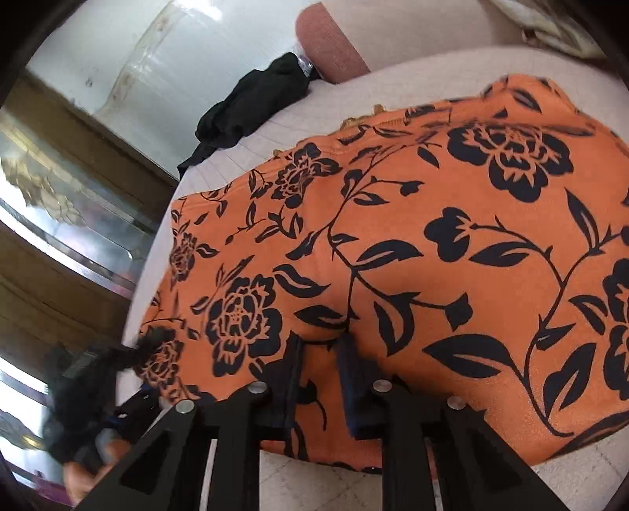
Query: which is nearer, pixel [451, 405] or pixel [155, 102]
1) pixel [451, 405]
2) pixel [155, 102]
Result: 1
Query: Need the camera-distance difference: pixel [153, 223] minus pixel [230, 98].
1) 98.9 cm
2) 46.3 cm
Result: 2
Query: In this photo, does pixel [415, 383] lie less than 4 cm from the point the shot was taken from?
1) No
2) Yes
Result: 1
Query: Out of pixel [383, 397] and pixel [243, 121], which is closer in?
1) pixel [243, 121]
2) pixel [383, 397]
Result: 2
